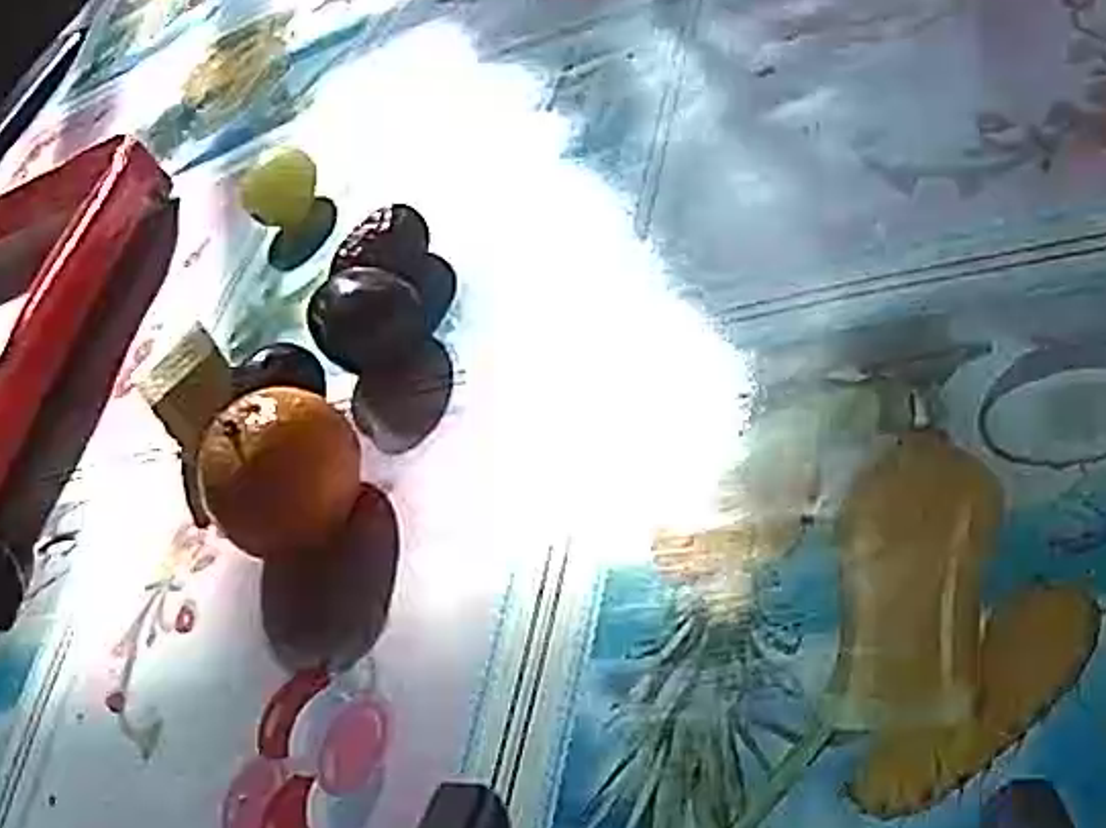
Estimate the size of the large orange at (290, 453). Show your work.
Physical size ~ 3.5 cm
Endpoints: (229, 537), (328, 402)
Apparent size = sqrt((328 - 229)**2 + (537 - 402)**2) = 167 px
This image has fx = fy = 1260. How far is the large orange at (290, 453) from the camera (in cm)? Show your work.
Distance from the camera = focal length * physical size / apparent size = 1260 * 3.5 / 167 = 26.4 cm
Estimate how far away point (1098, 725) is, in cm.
17.2
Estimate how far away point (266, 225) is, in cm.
36.5
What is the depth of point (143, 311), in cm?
37.8
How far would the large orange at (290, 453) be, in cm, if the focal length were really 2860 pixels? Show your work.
Distance from the camera = focal length * physical size / apparent size = 2860 * 3.5 / 167 = 59.9 cm
